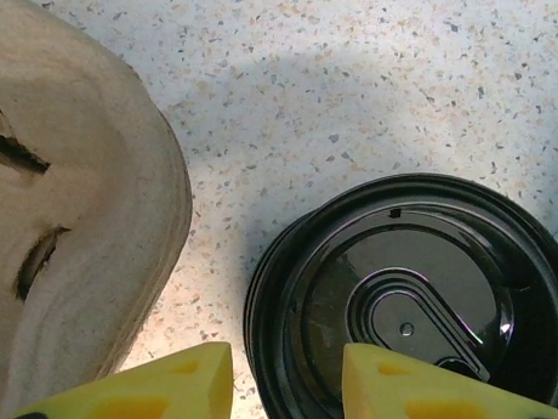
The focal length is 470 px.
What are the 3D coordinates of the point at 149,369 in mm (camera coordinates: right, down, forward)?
(-21, 26, 78)

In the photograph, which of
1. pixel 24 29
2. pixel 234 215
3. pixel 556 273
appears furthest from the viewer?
pixel 234 215

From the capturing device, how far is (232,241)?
19.5cm

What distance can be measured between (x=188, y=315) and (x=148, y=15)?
12.8 cm

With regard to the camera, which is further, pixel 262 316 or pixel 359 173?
pixel 359 173

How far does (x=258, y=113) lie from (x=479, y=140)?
0.099m

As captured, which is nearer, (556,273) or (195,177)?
(556,273)

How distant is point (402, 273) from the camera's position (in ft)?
0.482

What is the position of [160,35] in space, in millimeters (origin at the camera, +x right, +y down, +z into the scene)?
(-51, -74, 200)

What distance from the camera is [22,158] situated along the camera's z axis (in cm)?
12.7

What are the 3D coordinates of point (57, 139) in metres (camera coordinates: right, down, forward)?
(-0.054, -0.017, 0.114)

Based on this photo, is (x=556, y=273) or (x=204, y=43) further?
(x=204, y=43)

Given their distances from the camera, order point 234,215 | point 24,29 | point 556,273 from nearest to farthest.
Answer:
1. point 24,29
2. point 556,273
3. point 234,215

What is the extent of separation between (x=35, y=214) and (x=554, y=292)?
5.62 inches

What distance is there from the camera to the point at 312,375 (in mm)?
144

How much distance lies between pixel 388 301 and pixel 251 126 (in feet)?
0.309

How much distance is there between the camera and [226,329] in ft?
0.628

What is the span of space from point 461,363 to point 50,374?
11.6cm

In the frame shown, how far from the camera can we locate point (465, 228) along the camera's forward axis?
139mm

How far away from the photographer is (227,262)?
19.4 centimetres

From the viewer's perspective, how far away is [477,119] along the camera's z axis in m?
0.210

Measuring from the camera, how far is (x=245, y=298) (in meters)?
0.190

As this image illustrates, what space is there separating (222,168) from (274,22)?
0.227 ft
